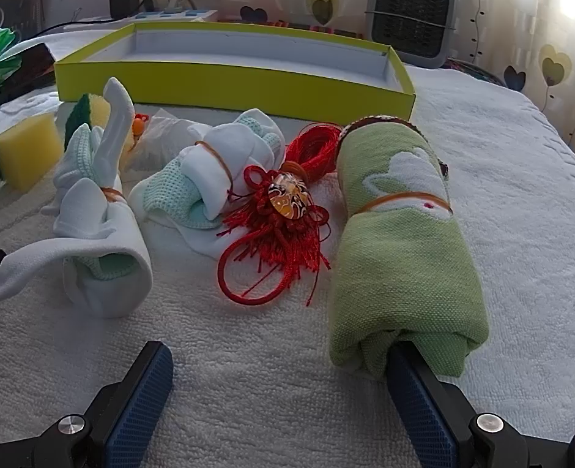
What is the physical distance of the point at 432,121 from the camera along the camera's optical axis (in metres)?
0.29

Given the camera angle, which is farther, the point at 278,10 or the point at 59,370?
the point at 278,10

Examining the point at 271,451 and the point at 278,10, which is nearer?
the point at 271,451

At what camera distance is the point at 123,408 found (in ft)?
0.25

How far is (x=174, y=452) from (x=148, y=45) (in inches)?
15.41

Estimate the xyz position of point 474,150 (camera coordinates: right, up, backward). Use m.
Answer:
(0.147, 0.067, -0.265)

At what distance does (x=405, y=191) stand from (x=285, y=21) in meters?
0.56

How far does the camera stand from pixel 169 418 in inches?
4.08

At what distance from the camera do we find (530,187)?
235mm

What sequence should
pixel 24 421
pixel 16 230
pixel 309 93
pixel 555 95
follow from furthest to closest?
pixel 555 95
pixel 309 93
pixel 16 230
pixel 24 421

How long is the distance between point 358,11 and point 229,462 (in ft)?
2.06

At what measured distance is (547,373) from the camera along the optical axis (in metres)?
0.12

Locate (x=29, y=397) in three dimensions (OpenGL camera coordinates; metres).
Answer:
(-0.089, -0.056, -0.098)

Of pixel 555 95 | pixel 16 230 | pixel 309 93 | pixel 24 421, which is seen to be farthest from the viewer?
pixel 555 95

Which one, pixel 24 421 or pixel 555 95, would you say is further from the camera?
pixel 555 95

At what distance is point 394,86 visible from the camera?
29.7 cm

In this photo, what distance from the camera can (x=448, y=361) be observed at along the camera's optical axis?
0.350 feet

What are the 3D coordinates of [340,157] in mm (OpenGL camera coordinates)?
(25, 35, -171)

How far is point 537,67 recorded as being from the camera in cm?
51.4

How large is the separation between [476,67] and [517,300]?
540mm

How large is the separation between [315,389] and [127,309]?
7.4cm

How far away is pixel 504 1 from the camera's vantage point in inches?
17.75

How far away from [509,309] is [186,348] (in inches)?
5.47
